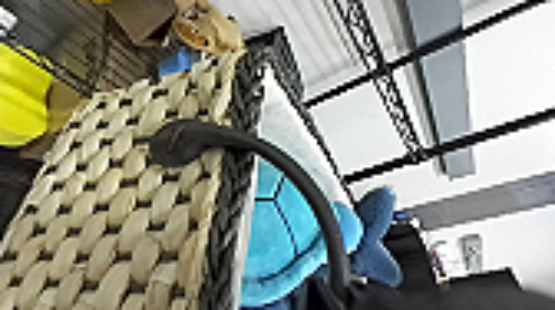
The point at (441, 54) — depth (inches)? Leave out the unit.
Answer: 29.1
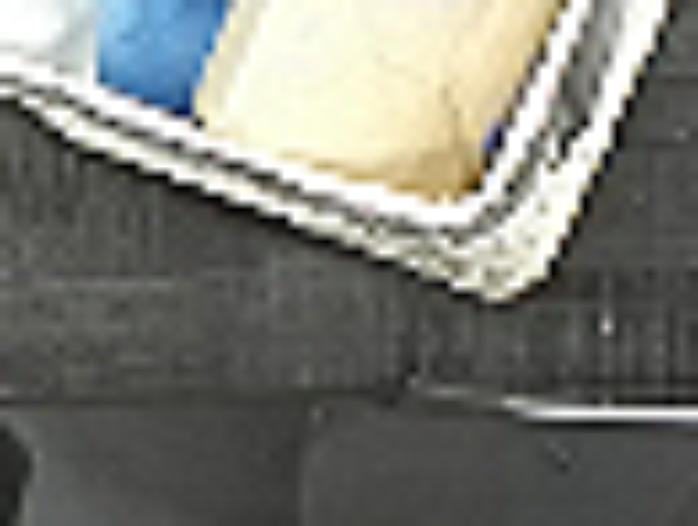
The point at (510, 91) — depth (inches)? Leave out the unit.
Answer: 20.3
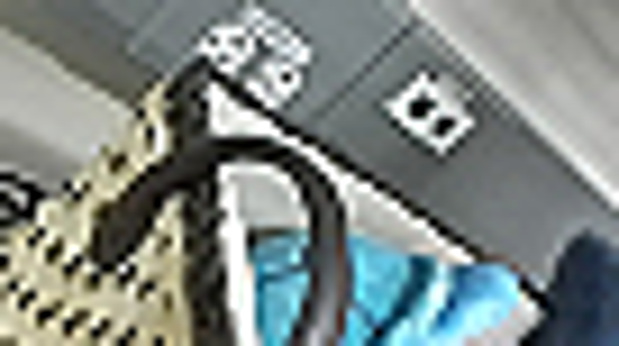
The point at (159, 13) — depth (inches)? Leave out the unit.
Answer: 18.3
